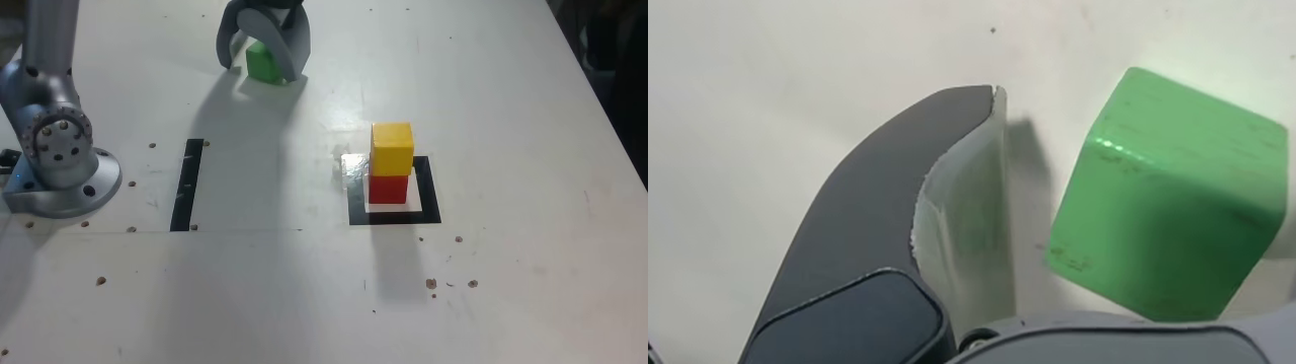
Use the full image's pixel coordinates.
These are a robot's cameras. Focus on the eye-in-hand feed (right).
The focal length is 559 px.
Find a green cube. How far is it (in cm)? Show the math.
Pixel: (1171, 196)
Edge pixels: (1074, 164), (1271, 243)
Size in the image = sqrt((1271 - 1074)^2 + (243 - 164)^2) = 212 px
Actual size ≈ 4.1 cm
Depth = focal length * actual size / size in the image = 559 * 4.1 / 212 = 10.8 cm
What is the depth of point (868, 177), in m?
0.09
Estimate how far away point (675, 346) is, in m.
0.35
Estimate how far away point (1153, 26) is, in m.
0.14
